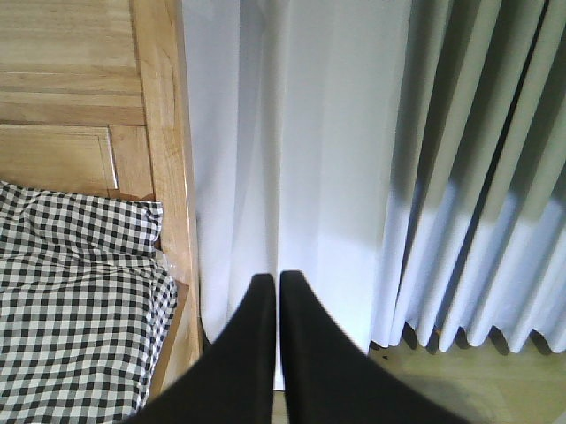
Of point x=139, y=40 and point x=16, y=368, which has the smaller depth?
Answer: point x=16, y=368
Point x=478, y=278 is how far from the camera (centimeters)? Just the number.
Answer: 119.1
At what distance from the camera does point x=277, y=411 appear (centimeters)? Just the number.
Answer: 111.4
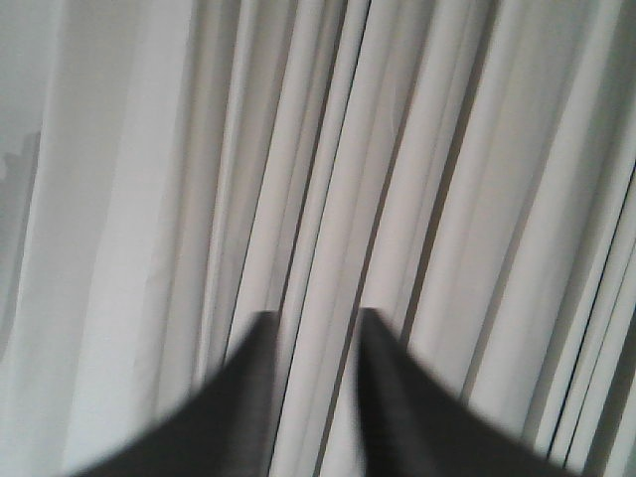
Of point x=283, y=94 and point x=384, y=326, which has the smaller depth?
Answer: point x=384, y=326
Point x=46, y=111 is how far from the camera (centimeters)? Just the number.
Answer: 85.6
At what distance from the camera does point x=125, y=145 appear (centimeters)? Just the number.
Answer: 89.4
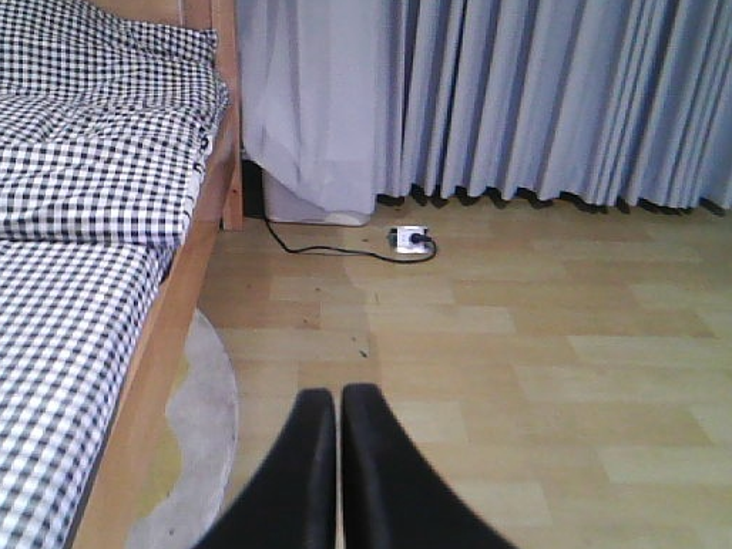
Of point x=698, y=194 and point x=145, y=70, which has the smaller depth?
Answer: point x=145, y=70
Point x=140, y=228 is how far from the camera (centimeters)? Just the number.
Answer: 105.2
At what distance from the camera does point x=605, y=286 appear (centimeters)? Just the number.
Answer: 199.8
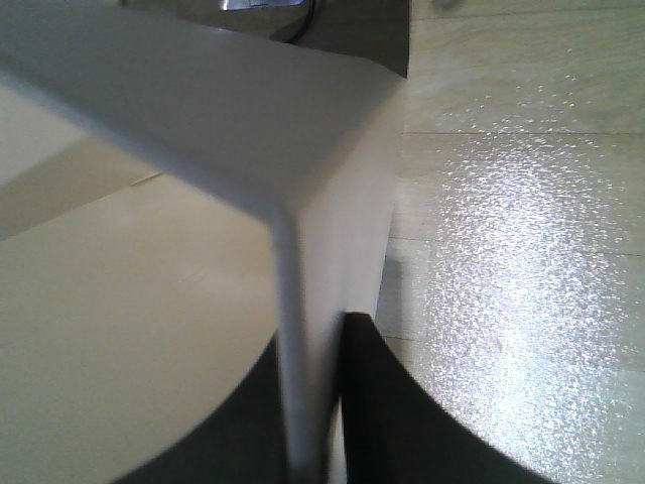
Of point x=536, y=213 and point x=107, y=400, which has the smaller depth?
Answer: point x=107, y=400
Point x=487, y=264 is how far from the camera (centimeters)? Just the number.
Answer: 59.7
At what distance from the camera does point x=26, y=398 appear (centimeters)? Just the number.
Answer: 23.1
